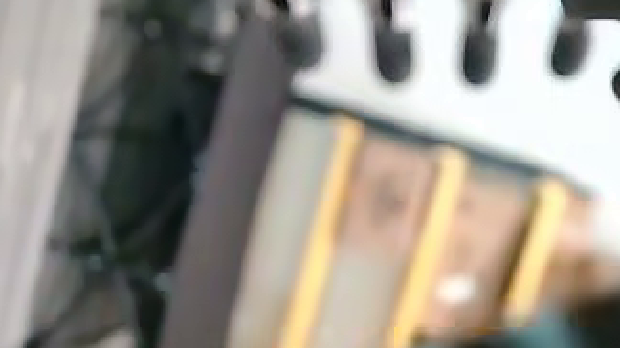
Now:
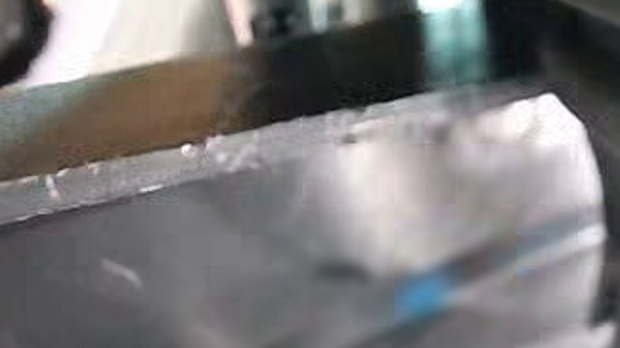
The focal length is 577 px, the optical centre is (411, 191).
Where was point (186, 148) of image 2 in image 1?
moved
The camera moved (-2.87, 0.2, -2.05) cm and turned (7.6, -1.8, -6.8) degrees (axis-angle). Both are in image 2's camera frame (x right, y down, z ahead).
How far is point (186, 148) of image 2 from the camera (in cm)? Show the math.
In image 1: it moved, so can't triangulate
Estimated depth ≈ 6.6 cm
